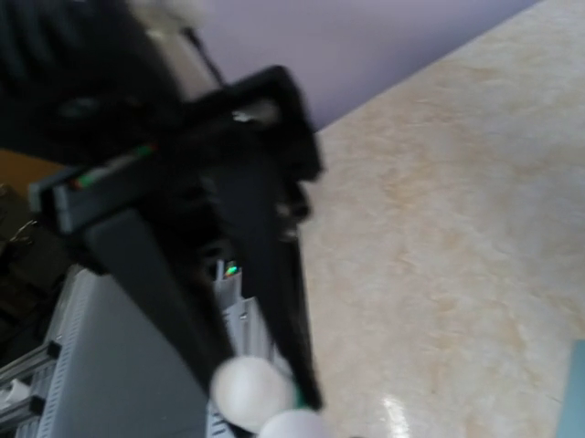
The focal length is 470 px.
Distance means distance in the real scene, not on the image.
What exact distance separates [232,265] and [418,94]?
350 millimetres

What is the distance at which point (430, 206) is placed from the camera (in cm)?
48.3

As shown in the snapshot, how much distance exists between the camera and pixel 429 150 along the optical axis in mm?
540

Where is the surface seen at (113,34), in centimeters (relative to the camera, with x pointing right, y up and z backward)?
(-2.8, 3.0, -7.0)

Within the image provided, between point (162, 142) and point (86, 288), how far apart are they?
83.6 centimetres

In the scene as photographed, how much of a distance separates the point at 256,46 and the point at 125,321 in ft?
1.55

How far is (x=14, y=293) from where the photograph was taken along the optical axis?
3023mm

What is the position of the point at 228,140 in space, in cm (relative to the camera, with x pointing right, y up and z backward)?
(-1.8, 2.4, -14.0)

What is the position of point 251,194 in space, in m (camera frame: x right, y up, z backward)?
(-0.010, 0.007, -0.135)

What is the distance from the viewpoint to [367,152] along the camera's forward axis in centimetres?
61.0

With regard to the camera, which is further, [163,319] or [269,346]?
[269,346]

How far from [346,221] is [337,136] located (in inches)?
7.13

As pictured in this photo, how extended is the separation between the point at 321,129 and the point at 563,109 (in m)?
0.40

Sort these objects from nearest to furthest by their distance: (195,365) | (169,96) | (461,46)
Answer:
(169,96) < (195,365) < (461,46)

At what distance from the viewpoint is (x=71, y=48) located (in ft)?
0.22

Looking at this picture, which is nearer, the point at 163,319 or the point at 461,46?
the point at 163,319

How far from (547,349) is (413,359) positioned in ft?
0.37

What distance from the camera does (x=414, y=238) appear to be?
1.540 ft

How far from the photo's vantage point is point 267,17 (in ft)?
2.12

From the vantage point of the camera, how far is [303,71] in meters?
0.70

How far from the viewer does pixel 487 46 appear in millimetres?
597

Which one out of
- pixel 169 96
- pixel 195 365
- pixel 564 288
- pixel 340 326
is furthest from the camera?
pixel 340 326

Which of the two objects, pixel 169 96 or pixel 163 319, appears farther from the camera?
pixel 163 319
